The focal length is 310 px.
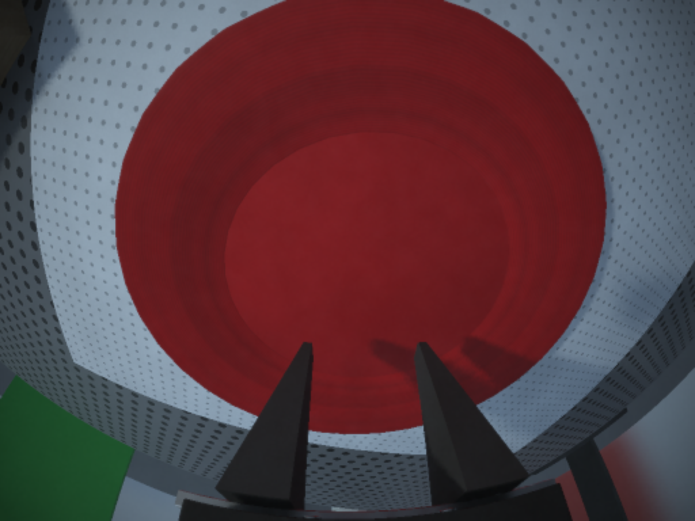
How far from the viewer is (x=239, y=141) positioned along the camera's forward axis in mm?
100

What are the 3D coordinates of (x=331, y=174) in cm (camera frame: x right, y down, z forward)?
(-0.6, -3.2, 11.3)

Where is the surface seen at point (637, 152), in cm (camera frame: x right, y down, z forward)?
(15.5, -5.8, 10.7)

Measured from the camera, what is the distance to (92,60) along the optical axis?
0.082 m

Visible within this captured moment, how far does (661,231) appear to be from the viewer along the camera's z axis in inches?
5.16

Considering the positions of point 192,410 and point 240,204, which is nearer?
point 240,204

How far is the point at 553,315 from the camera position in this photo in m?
0.141

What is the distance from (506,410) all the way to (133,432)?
0.376 metres

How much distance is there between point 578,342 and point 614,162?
0.134 m

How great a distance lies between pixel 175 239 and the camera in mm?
118

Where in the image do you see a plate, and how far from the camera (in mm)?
(360, 206), 120 mm

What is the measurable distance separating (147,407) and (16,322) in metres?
0.157

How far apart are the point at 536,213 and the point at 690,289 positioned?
253 millimetres

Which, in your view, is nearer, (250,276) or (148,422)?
(250,276)

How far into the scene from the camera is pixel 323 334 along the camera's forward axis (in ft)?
0.511

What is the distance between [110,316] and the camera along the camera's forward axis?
0.512 feet

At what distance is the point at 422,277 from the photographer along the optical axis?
13.9 centimetres
